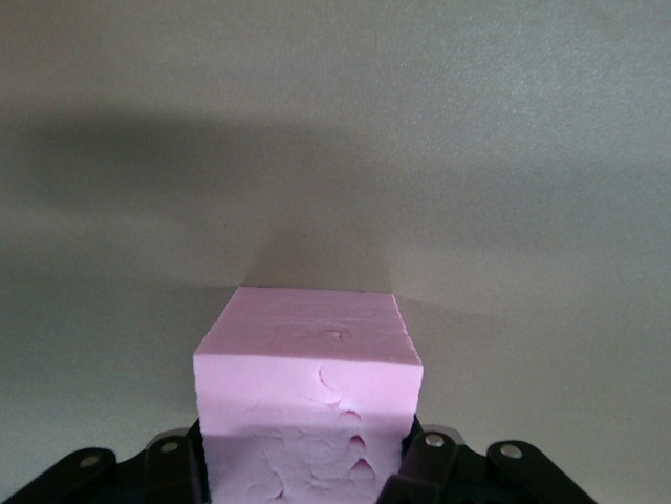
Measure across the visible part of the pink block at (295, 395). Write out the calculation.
Actual span ≈ 6.0 cm
Edge pixels: (197, 395), (417, 395)
Apparent span = 417 − 197 = 220 px
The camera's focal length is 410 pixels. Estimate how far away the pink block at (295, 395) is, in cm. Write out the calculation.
Distance = focal length × actual span / apparent span = 410 × 6.0 / 220 = 11.2 cm
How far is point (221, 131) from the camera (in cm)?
14.8
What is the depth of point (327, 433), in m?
0.112
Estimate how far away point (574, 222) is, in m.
0.156
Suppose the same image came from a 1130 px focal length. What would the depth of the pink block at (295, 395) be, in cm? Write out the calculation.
Distance = focal length × actual span / apparent span = 1130 × 6.0 / 220 = 30.8 cm
